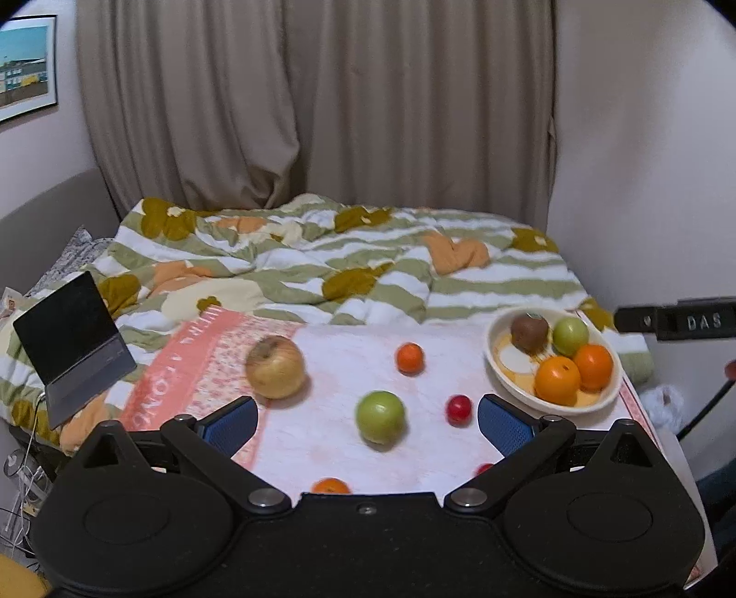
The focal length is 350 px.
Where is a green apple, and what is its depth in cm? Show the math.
Location: (379, 414)
Opposite edges: (380, 390), (380, 443)
Apparent span = 443 - 390 = 53 px
True span ~ 5.3 cm
Depth = focal length * true span / apparent span = 350 * 5.3 / 53 = 35.0 cm
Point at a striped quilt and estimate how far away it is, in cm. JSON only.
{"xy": [172, 260], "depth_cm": 96.2}
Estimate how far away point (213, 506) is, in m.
0.06
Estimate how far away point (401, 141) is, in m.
1.33
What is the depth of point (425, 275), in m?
0.91
